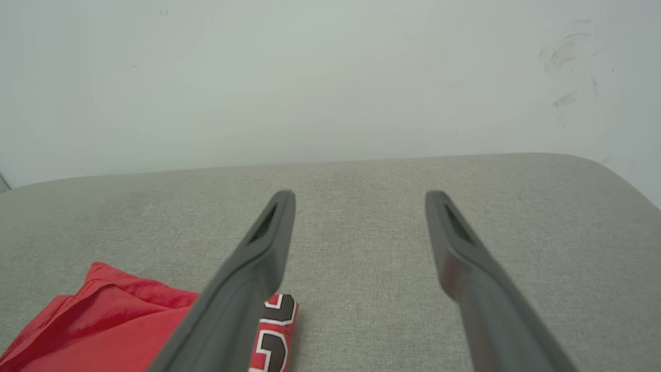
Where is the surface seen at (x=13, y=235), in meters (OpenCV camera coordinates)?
(-0.449, 0.070, 0.479)

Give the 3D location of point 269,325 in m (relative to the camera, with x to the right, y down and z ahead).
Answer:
(-0.045, 0.103, 0.248)

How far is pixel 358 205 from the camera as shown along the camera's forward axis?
41.1 centimetres

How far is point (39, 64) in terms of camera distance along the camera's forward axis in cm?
73.2

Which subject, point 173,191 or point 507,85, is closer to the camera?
point 173,191

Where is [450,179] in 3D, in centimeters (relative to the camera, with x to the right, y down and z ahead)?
(16.5, -0.9, 43.9)

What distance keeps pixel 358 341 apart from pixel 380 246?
0.344 ft

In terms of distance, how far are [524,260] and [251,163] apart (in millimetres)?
619

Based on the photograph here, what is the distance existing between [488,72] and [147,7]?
0.662m

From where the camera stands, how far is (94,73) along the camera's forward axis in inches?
28.54

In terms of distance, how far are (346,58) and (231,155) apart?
0.350 metres

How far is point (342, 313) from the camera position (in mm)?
284

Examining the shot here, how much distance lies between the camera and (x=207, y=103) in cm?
71.8

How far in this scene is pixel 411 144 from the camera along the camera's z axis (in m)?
0.700

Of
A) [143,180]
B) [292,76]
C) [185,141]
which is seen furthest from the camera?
[185,141]

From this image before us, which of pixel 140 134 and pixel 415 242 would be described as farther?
pixel 140 134

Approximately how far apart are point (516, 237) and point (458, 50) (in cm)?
40.1

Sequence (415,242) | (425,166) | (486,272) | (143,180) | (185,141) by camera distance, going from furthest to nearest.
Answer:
1. (185,141)
2. (143,180)
3. (425,166)
4. (415,242)
5. (486,272)

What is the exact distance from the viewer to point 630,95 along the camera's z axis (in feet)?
1.877

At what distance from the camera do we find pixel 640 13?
0.500 meters

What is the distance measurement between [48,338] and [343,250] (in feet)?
0.827

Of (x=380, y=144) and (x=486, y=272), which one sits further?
(x=380, y=144)

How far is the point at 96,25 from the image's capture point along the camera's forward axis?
66.7cm
